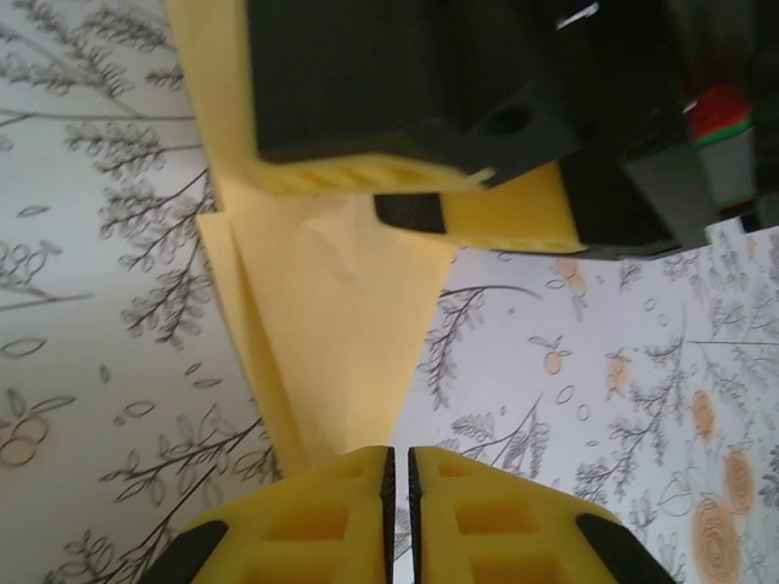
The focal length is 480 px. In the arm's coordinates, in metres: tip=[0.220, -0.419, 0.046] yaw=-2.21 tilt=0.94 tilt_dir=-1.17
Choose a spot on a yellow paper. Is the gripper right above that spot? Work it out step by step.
Yellow paper: pixel (342, 286)
Where the gripper would land: (335, 463)
Offset right in the image ≈ 0.000 m
Offset up in the image ≈ 0.046 m
Image right, in the arm's axes = (cos(yaw), sin(yaw)) = (cos(-2.21), sin(-2.21)) = (-0.597, -0.803)
Image up, in the arm's axes = (-sin(yaw), cos(yaw)) = (0.803, -0.597)
Move = offset right * image right + offset up * image up = 0.000 * (-0.597, -0.803) + 0.046 * (0.803, -0.597) = (0.037, -0.027) m
Target = tip + move = (0.220, -0.419) + (0.037, -0.027) = (0.257, -0.446) m
Length of the move = sqrt(0.037^2 + (-0.027)^2) = 0.046 m
Lined up (within 0.02 m)? 0.046 >= 0.02, so no
